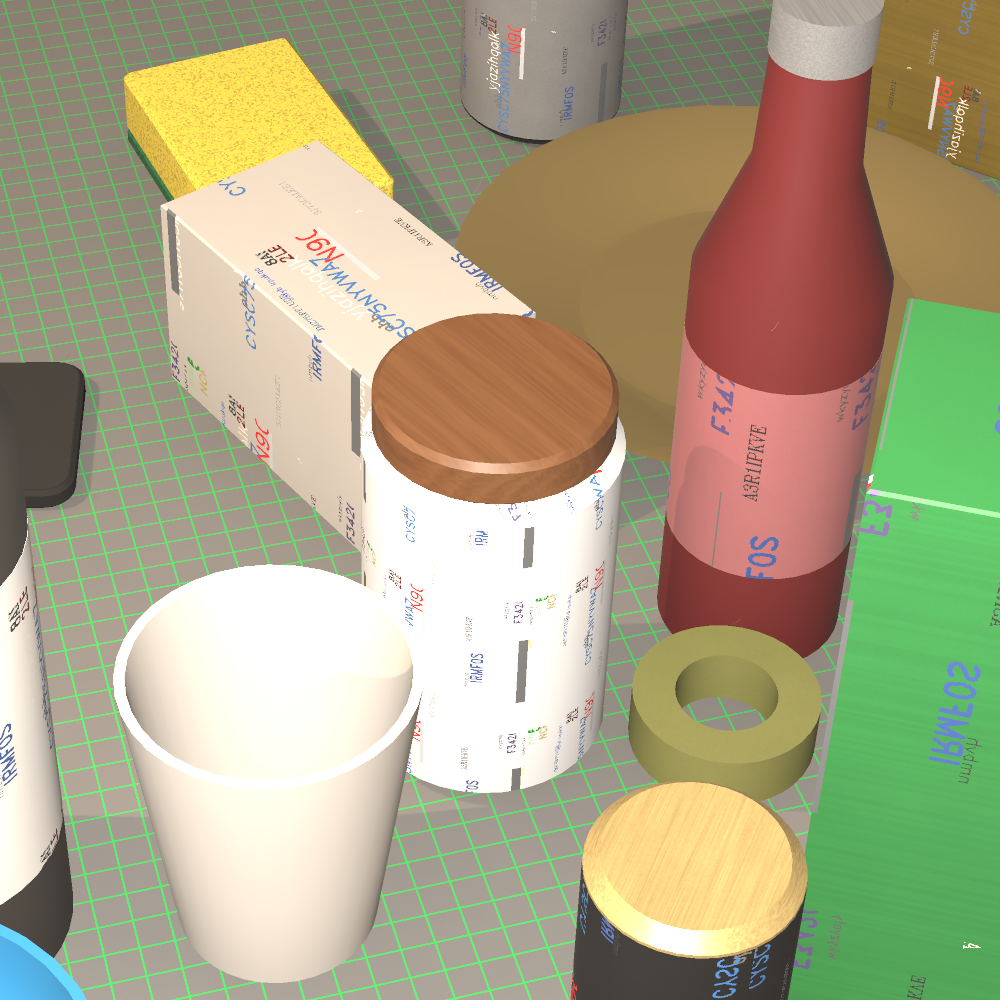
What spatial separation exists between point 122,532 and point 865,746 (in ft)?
1.077

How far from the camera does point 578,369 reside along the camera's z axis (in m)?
0.742

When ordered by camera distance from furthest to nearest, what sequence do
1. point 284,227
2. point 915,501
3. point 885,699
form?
point 284,227
point 885,699
point 915,501

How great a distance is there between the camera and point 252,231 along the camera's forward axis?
881 millimetres

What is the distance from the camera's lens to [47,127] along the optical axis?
3.467 feet

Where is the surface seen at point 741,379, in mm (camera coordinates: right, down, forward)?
(71, -35, 769)

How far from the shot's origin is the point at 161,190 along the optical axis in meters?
1.024

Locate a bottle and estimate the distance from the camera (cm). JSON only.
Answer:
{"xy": [782, 349], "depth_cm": 75.6}

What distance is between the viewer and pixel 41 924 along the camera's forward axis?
0.735 m

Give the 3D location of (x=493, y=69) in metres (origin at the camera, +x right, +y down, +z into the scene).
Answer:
(-0.003, -0.171, 1.038)

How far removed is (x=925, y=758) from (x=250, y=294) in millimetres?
321

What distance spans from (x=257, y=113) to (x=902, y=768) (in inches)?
18.49

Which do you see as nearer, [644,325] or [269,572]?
[269,572]

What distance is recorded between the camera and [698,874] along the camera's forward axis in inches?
23.95

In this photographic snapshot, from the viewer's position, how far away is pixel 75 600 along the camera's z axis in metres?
0.858

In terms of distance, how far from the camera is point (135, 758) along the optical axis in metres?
0.698

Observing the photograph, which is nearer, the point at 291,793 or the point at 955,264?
the point at 291,793

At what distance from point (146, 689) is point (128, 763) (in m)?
0.092
